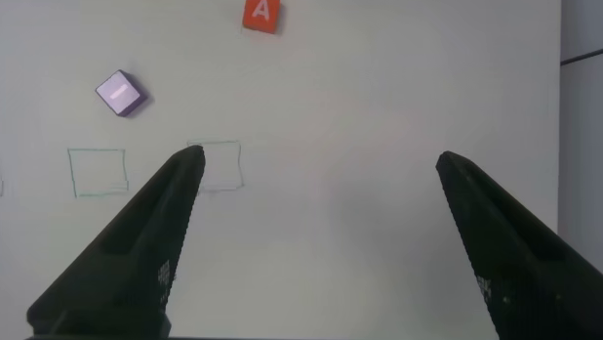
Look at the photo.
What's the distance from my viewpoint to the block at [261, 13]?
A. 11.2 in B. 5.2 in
A
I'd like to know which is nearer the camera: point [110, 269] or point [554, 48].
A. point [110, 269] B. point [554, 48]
A
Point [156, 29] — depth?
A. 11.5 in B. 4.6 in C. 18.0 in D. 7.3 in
A
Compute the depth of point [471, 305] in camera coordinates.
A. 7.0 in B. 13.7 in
B
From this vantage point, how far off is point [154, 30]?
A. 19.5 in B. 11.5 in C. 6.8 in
B
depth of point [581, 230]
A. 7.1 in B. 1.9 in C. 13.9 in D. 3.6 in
C
